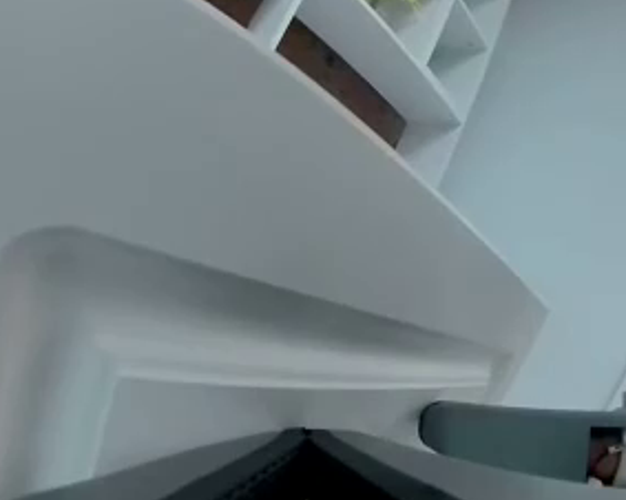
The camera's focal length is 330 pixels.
the spot at <485, 195> z-depth (meters)	1.197
camera range to the spot at <489, 436> (meters)	0.118
the spot at <321, 71> or the spot at <483, 107> in front	spot at <321, 71>
the spot at <489, 436> distance from the spot at <489, 448> (meters)	0.005
far object the spot at <512, 98> vs the spot at <142, 111>	spot at <512, 98>
the spot at <142, 111> distance from the spot at <485, 195> (meters)	1.342
the spot at <489, 448> depth value (meters)	0.116
Euclidean distance the spot at <321, 71> to the spot at <483, 107> (meters)	0.728
